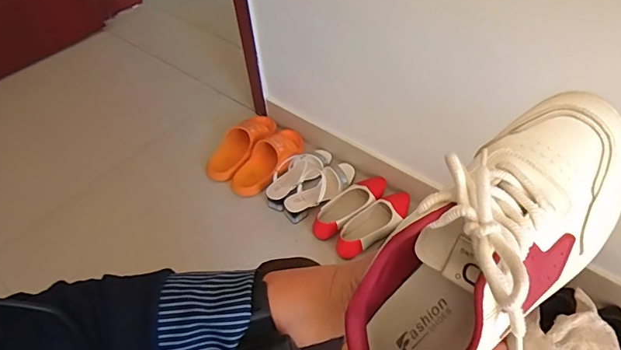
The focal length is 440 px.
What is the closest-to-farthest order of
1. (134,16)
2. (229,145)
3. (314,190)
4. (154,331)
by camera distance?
1. (154,331)
2. (314,190)
3. (229,145)
4. (134,16)

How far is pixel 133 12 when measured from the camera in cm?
176.5

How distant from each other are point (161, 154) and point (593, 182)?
1.234 metres

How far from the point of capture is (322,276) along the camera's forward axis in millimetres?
368

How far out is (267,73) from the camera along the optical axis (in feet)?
4.115

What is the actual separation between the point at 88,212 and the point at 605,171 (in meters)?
1.319

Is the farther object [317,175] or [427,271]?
[317,175]

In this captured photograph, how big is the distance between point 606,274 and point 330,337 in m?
0.800

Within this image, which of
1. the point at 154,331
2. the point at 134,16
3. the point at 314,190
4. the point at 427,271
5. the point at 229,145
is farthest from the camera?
the point at 134,16

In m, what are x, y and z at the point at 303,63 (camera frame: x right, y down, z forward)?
(-0.015, -0.300, 1.212)

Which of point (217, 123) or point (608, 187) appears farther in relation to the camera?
point (217, 123)

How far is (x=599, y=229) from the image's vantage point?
0.898 ft

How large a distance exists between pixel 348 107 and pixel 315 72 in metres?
0.128

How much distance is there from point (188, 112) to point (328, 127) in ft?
1.477

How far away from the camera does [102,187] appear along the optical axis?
1314 millimetres

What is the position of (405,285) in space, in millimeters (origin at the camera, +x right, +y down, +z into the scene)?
(70, 81, 317)

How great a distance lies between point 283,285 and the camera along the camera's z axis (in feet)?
1.190

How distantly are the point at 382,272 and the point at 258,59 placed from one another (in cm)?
102.6

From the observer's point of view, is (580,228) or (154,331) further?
(154,331)

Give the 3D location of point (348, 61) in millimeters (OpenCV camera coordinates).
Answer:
(102, -294, 1161)

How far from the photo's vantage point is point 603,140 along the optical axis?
272 mm

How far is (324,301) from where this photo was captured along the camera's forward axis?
0.363 metres

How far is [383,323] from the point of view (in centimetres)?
31.8
